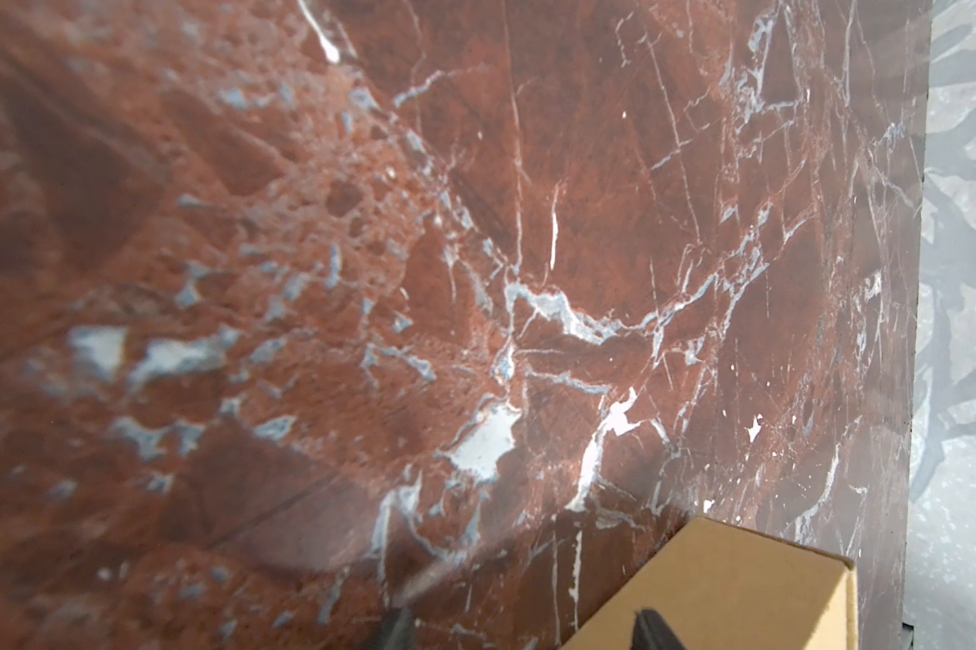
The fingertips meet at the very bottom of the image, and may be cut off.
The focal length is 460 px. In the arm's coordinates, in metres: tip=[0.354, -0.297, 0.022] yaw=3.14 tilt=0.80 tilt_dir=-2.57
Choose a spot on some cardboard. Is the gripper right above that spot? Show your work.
Cardboard: at (716, 566)
Spot straight below the gripper: (463, 602)
Offset right in the picture ≈ 0.083 m
Offset up in the picture ≈ -0.010 m (measured in the arm's xy plane; from this camera angle, the point appears above the landing spot)
Picture right, in the arm's axes = (cos(yaw), sin(yaw)) = (cos(3.14), sin(3.14)) = (-1.000, 0.002)
Picture up, in the arm's axes = (-sin(yaw), cos(yaw)) = (-0.002, -1.000)
Move = offset right * picture right + offset up * picture up = 0.083 * (-1.000, 0.002) + (-0.010) * (-0.002, -1.000) = (-0.083, 0.010) m
Target = tip + move = (0.354, -0.297) + (-0.083, 0.010) = (0.271, -0.287) m
Distance to move = sqrt((-0.083)^2 + 0.010^2) = 0.084 m
Lined up (within 0.02 m)? 0.084 >= 0.02, so no
